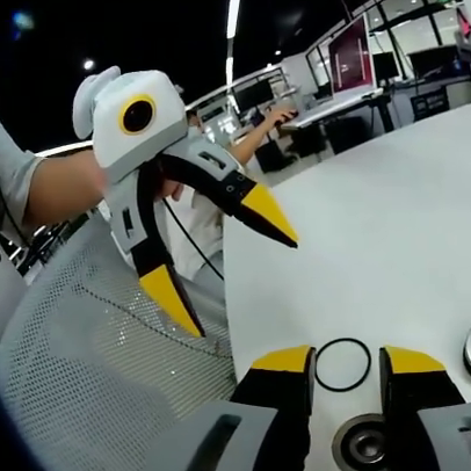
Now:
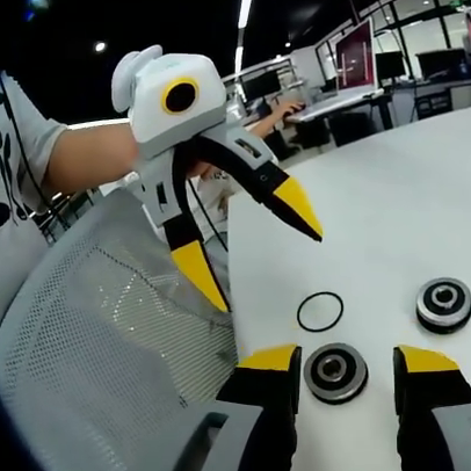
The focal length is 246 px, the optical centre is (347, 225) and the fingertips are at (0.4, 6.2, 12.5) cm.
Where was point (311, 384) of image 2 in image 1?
[342, 464]
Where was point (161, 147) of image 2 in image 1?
[126, 170]
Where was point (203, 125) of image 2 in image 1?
[165, 143]
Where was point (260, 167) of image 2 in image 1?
[225, 178]
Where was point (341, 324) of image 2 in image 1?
[370, 380]
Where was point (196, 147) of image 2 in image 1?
[161, 166]
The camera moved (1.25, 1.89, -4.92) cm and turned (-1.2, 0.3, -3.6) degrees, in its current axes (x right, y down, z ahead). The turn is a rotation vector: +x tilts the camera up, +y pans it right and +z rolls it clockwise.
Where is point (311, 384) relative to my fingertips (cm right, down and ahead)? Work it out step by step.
Match in image 1: (342, 464)
Lens distortion: too large to triangulate
Depth by eye ≈ 13.3 cm
Right of the camera ≈ -2.3 cm
Down from the camera ≈ 10.2 cm
Offset = (right, down, depth) − fingertips = (-2.3, 10.2, 13.3) − (0.4, 6.2, 12.5) = (-2.7, 4.0, 0.8) cm
Would closing now pinch that exact spot? no
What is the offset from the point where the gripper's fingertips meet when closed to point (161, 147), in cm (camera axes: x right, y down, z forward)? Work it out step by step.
Match in image 1: (126, 170)
Lens distortion: too large to triangulate
Depth by eye ≈ 13.4 cm
Right of the camera ≈ -13.5 cm
Down from the camera ≈ -5.6 cm
Offset = (right, down, depth) − fingertips = (-13.5, -5.6, 13.4) − (0.4, 6.2, 12.5) = (-13.9, -11.8, 0.9) cm
Would closing now pinch that exact spot? no
